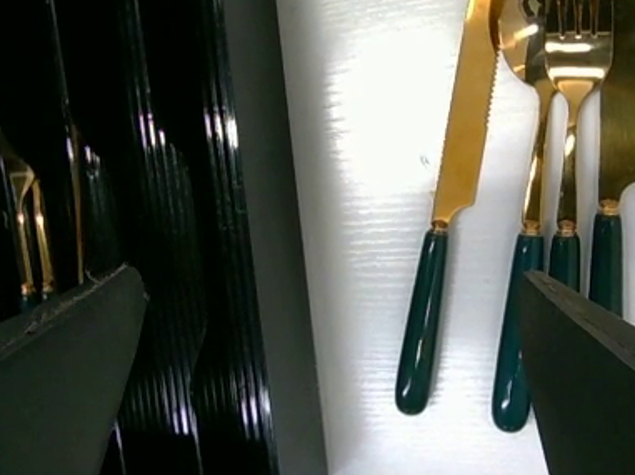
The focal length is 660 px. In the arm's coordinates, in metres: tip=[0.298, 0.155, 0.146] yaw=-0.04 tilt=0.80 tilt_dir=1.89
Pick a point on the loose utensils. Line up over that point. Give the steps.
Loose utensils: pixel (574, 39)
Spot straight below the gripper: (447, 207)
Error right in the image ≈ 0.046 m
Error up in the image ≈ 0.065 m
Image right, in the arm's axes = (cos(yaw), sin(yaw)) = (cos(-0.04), sin(-0.04)) = (0.999, -0.040)
Image up, in the arm's axes = (-sin(yaw), cos(yaw)) = (0.040, 0.999)
Move = error right × image right + error up × image up = 0.046 × (0.999, -0.040) + 0.065 × (0.040, 0.999) = (0.049, 0.063) m
Goal = tip + move = (0.298, 0.155) + (0.049, 0.063) = (0.347, 0.218) m
Distance to move = √(0.049² + 0.063²) = 0.080 m
Already lined up (within 0.02 m)? 0.080 ≥ 0.02, so no
